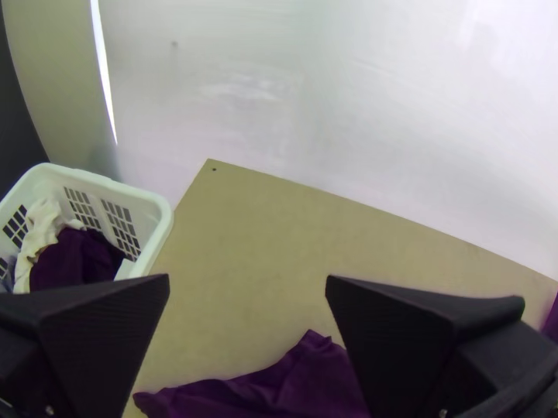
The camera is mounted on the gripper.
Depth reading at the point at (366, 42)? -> Approximately 0.383 m
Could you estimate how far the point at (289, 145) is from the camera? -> Approximately 0.585 m
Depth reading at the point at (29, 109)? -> Approximately 0.678 m
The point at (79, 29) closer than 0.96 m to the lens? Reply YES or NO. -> YES
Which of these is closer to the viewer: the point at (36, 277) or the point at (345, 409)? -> The point at (345, 409)
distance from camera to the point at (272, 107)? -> Approximately 0.527 m
